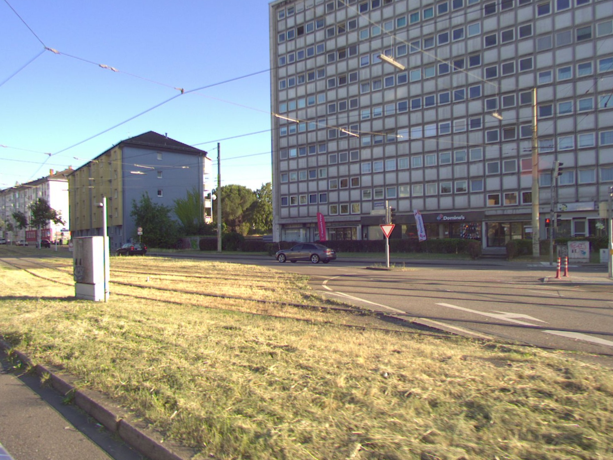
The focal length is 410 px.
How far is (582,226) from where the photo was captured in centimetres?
3533

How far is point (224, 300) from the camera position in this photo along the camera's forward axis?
11.1m

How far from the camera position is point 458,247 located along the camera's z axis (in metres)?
32.4

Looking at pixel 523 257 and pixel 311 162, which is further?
pixel 311 162

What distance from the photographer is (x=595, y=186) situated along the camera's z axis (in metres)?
33.8

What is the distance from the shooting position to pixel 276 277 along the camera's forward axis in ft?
60.6

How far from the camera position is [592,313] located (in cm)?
859

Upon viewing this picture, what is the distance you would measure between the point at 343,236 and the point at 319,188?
21.7 feet

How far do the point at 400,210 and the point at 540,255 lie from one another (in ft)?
55.0

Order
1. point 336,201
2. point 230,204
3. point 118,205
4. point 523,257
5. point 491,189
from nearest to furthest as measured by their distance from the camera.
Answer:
point 523,257 < point 491,189 < point 336,201 < point 118,205 < point 230,204

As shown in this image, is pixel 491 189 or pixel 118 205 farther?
pixel 118 205

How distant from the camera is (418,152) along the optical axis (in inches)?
1664

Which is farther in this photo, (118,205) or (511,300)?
(118,205)

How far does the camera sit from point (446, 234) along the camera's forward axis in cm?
4109

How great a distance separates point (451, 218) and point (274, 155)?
23.8 metres

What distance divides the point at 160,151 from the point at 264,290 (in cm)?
5535

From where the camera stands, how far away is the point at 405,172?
141 ft

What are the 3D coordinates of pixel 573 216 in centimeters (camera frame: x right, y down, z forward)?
(2291, -110, 3508)

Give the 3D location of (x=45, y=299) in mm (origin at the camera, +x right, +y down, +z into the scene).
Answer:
(-6834, 1775, 10715)

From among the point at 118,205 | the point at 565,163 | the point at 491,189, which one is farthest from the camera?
the point at 118,205

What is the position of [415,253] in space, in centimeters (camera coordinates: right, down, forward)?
(928, 196, 3473)

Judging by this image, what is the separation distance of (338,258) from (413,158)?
19.2 meters

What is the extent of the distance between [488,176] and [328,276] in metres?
26.9
